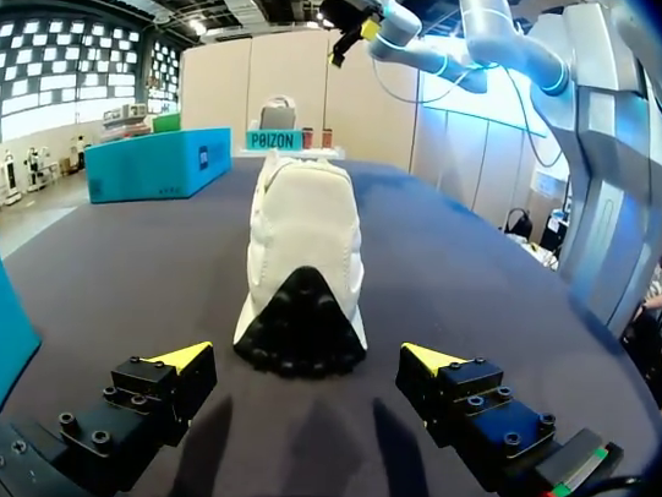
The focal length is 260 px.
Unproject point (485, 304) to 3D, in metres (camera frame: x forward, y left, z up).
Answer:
(0.234, -0.164, -0.058)

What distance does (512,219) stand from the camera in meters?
2.265

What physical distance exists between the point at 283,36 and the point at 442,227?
98.00 inches

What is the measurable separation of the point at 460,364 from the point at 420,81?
7.963 feet

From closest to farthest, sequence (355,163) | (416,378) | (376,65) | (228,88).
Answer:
(416,378) < (355,163) < (376,65) < (228,88)

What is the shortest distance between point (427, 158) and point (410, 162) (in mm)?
168

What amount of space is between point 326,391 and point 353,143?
232.1 centimetres

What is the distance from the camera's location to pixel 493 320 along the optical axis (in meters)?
0.211

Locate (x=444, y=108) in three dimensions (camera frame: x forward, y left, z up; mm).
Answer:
(1688, -921, 1095)

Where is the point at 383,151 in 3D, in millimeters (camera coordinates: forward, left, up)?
(2192, -486, 873)

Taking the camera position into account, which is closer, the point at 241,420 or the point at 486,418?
the point at 486,418

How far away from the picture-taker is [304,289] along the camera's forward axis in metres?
0.122

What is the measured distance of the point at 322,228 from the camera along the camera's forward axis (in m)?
0.125

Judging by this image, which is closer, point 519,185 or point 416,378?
point 416,378

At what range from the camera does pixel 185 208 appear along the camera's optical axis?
409 mm

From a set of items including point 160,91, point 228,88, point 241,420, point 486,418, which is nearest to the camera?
point 486,418

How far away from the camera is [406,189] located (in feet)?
2.226

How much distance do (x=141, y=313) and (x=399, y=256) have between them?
28.8cm

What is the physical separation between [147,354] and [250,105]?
8.559 feet

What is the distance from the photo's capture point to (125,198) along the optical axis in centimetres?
43.7

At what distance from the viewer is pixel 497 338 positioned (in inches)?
7.42

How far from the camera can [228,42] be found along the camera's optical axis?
6.122 ft

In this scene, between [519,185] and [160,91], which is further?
[160,91]
